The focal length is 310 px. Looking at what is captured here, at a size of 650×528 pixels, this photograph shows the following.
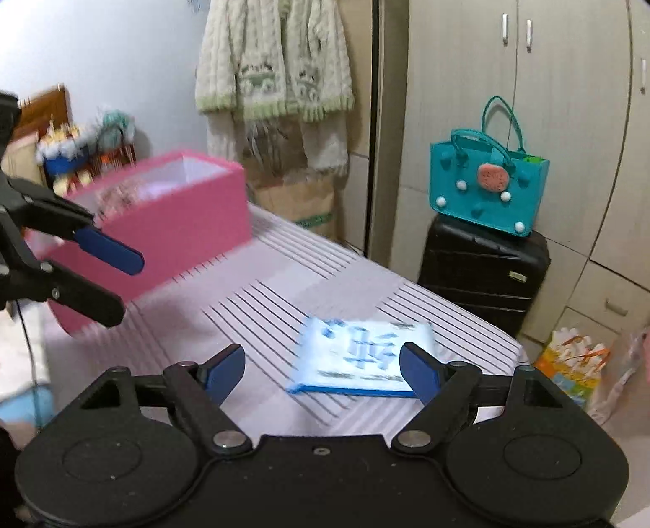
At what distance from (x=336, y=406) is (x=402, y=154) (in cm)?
92.0

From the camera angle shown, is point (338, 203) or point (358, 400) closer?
point (358, 400)

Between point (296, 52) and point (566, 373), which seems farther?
point (296, 52)

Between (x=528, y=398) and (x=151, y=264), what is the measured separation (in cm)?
35.6

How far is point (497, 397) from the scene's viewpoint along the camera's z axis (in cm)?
8.5

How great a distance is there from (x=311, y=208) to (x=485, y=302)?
0.73 metres

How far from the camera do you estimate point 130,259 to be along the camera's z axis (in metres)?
0.19

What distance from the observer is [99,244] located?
6.97 inches

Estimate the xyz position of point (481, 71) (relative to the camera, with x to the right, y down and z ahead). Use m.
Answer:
(0.439, -0.549, 0.676)

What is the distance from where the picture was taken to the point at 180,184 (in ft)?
1.61

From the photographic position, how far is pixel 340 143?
1199 millimetres

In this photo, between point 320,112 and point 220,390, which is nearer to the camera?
point 220,390

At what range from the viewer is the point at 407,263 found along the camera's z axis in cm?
115.0

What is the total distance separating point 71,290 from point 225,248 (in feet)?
0.93

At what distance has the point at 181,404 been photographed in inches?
2.80

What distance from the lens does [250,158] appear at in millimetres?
1436

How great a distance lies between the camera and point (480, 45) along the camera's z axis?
635 mm

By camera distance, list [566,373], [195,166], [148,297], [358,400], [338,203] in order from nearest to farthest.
1. [358,400]
2. [148,297]
3. [195,166]
4. [566,373]
5. [338,203]

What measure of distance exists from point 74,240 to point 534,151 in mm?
964

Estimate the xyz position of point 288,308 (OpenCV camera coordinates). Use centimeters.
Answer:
(-3.7, 4.5, 31.3)

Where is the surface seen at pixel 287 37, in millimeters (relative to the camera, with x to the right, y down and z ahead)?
(-122, -757, 837)

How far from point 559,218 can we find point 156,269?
96.3 cm

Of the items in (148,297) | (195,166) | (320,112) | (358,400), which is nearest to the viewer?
(358,400)
